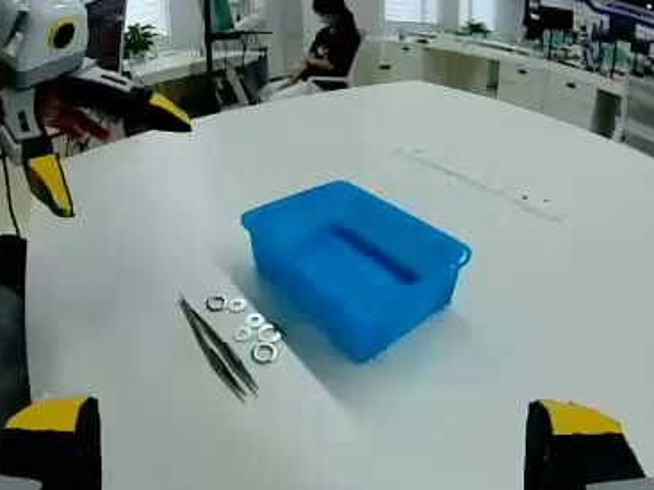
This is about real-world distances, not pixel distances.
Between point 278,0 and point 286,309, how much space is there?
4.884 metres

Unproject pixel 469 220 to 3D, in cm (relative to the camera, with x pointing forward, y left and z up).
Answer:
(42.1, -16.7, 2.9)

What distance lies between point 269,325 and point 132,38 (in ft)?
10.438

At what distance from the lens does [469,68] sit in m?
3.096

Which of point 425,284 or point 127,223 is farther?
point 127,223

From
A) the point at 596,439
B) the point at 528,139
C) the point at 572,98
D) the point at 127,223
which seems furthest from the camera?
the point at 572,98

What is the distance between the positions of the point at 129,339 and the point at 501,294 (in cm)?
32.2

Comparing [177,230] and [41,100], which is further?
[177,230]

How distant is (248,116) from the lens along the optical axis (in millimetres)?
806

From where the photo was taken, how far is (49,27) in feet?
0.586

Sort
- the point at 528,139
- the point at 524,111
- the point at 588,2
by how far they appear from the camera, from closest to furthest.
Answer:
the point at 528,139 → the point at 524,111 → the point at 588,2

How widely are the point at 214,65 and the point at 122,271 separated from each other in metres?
2.196

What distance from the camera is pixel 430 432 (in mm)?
209

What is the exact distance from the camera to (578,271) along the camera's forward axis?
0.334m

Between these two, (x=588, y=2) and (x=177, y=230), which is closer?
(x=177, y=230)

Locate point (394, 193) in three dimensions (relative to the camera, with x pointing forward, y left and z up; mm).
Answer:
(478, -87, 66)

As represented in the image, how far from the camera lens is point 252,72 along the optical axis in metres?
2.431

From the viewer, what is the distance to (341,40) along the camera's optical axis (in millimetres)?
2217

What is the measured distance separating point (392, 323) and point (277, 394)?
3.60 inches

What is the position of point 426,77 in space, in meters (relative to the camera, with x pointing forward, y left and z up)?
(2.981, -0.875, 1.454)

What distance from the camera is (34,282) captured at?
322 mm

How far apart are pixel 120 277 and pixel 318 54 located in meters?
2.403

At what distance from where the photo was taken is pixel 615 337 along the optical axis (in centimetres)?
25.5
